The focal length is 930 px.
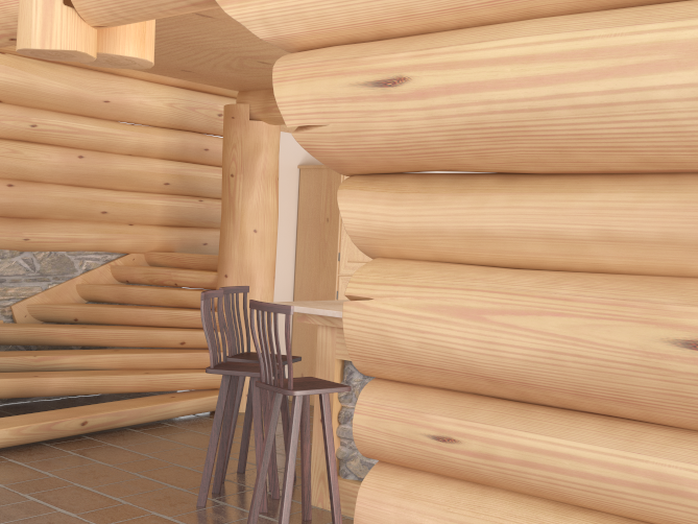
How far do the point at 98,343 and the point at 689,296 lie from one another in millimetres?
6728

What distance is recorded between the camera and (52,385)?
24.8 ft

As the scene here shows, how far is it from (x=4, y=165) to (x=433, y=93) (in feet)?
20.2

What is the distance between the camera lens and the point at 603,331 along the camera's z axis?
2760 millimetres

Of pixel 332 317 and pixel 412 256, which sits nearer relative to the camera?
pixel 412 256

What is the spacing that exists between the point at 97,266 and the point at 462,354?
681 centimetres

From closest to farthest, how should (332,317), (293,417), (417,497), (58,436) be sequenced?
(417,497), (293,417), (332,317), (58,436)

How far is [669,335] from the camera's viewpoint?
8.62 feet

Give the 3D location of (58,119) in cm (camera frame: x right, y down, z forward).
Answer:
(-271, -133, 869)

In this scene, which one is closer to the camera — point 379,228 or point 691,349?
point 691,349

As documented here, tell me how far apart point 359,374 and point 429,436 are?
2522 mm

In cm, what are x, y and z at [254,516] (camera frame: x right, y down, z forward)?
(-54, 144, 529)

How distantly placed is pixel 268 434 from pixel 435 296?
2.39 meters

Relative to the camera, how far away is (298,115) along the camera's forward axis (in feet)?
11.7

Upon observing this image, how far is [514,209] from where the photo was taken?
10.2ft

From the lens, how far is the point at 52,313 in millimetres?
8692

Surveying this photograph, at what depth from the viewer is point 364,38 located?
3608 mm

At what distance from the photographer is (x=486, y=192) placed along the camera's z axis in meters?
3.21

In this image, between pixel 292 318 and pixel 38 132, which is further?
pixel 292 318

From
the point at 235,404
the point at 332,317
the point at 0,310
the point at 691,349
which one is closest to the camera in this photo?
the point at 691,349

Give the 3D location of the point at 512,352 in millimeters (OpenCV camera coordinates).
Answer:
(524, 289, 2954)

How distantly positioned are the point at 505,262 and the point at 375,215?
1.84 feet

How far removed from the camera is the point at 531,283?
9.82 feet
